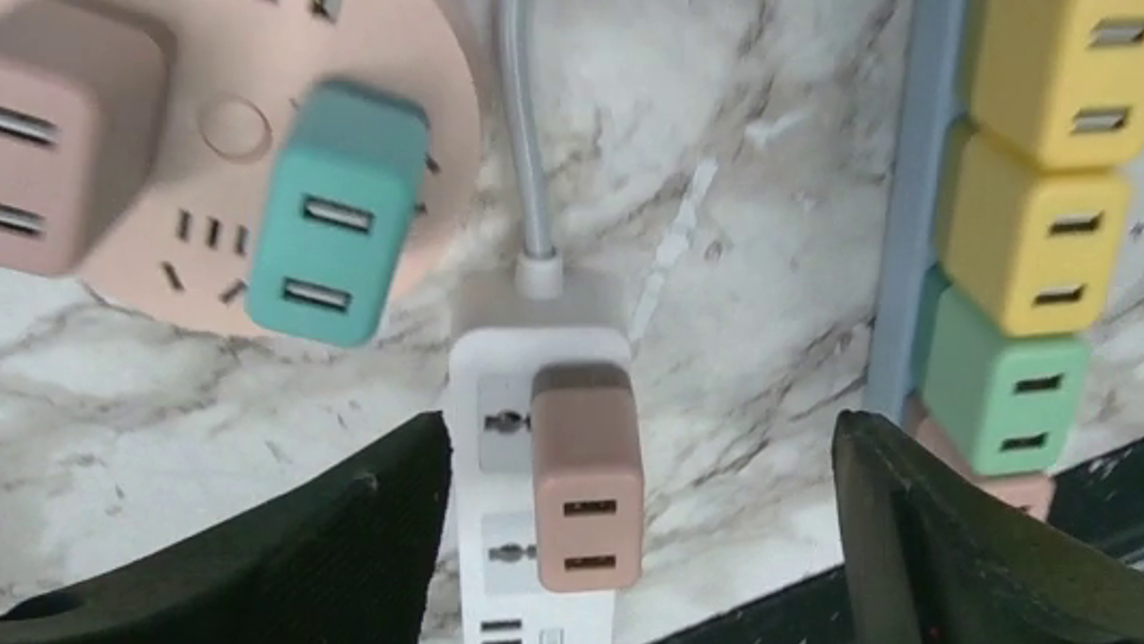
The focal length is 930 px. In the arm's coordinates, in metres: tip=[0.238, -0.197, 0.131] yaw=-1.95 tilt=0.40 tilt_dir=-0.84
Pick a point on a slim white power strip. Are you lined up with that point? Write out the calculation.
Slim white power strip: at (514, 638)
Going straight down, the gripper lands at: (575, 162)
Error right in the picture ≈ -0.032 m
Error up in the picture ≈ -0.150 m
Picture right, in the arm's axes = (cos(yaw), sin(yaw)) = (cos(-1.95), sin(-1.95)) = (-0.370, -0.929)
Picture up, in the arm's axes = (-sin(yaw), cos(yaw)) = (0.929, -0.370)
Move = error right * picture right + error up * picture up = -0.032 * (-0.370, -0.929) + (-0.150) * (0.929, -0.370) = (-0.128, 0.085) m
Goal = tip + move = (0.238, -0.197) + (-0.128, 0.085) = (0.110, -0.112) m
Distance to move = sqrt((-0.128)^2 + 0.085^2) = 0.154 m
Lined up (within 0.02 m)? 0.154 >= 0.02, so no
